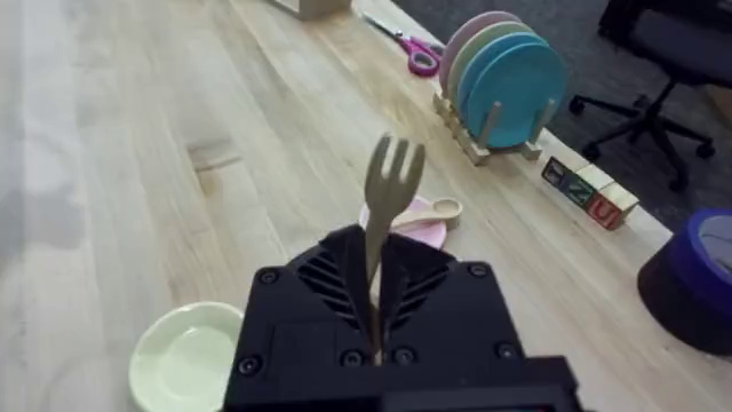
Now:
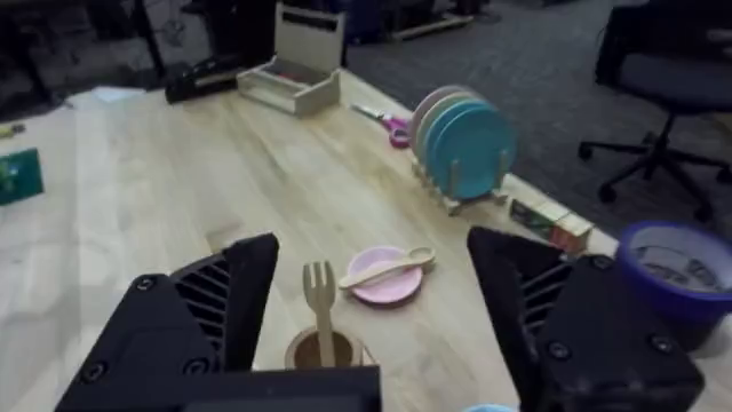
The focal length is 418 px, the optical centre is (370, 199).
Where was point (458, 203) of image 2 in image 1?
[487, 152]
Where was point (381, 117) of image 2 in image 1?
[399, 35]
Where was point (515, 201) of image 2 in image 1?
[553, 160]
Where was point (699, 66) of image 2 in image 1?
[714, 34]
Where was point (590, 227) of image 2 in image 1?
[636, 201]
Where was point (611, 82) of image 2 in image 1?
[615, 37]
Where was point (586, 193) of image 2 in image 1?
hidden
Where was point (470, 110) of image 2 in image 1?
[526, 44]
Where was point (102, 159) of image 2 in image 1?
[55, 33]
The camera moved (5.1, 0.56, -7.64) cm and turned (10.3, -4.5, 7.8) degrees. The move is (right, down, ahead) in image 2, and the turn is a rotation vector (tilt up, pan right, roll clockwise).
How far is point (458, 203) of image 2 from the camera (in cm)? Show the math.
Match in image 1: (487, 152)
Lens distortion: small
With the camera's turn undone = (487, 152) rotated by (-10.3, 4.5, -7.8) degrees = (520, 209)
Shift in x = 520 - 458 = 62 px
Pixels from centre = 520 - 370 = 150 px
Depth = (focal length * move right - pixels from centre * move ahead) / shift = (418 * 5.1 - 150 * (-7.64)) / 62 = (2131.8 - (-1146)) / 62 = 3277.8 / 62 = 52.9 cm
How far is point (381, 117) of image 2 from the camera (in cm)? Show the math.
Match in image 1: (399, 35)
Lens distortion: small
With the camera's turn undone = (399, 35) rotated by (-10.3, 4.5, -7.8) degrees = (413, 111)
Shift in x = 413 - 381 = 32 px
Pixels from centre = 413 - 370 = 43 px
Depth = (focal length * move right - pixels from centre * move ahead) / shift = (418 * 5.1 - 43 * (-7.64)) / 32 = (2131.8 - (-328.52)) / 32 = 2460.32 / 32 = 76.9 cm
